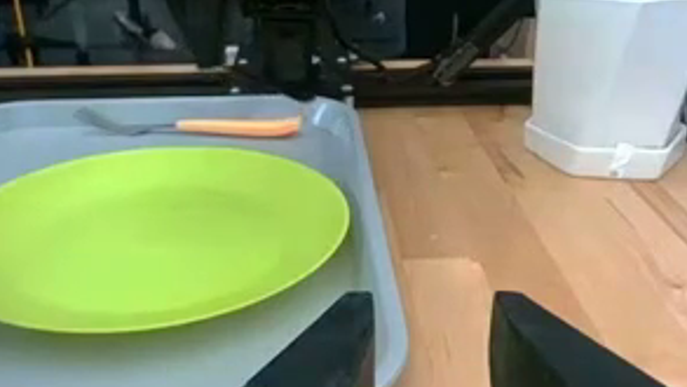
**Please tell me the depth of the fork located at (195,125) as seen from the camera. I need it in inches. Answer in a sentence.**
The fork located at (195,125) lies at roughly 26.2 in from the camera.

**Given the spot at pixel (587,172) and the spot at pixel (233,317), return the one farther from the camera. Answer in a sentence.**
In terms of distance to the camera, between the spot at pixel (587,172) and the spot at pixel (233,317) the larger belongs to the spot at pixel (587,172).

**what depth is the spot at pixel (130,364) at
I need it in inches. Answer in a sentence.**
The distance from the camera to the spot at pixel (130,364) is 14.7 in.

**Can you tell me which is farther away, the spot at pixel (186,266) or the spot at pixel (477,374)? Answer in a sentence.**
Between the spot at pixel (186,266) and the spot at pixel (477,374), the one lying at greater depth is the spot at pixel (186,266).

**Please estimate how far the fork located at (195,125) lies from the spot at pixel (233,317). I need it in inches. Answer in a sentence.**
The actual distance between the fork located at (195,125) and the spot at pixel (233,317) is close to 11.6 in.

